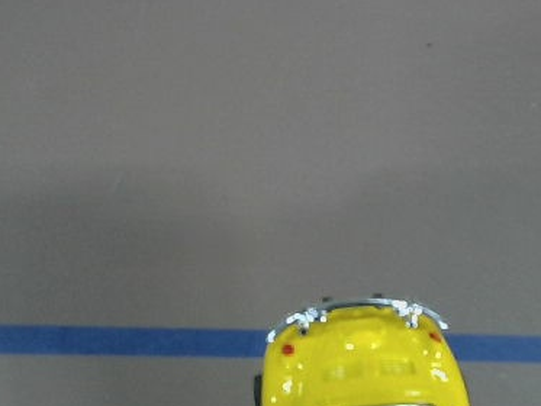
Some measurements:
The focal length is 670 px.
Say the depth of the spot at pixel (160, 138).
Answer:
9.7 in
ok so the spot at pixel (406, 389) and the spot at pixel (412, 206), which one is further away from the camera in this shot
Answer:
The spot at pixel (412, 206)
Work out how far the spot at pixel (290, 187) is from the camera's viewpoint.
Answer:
9.8 in
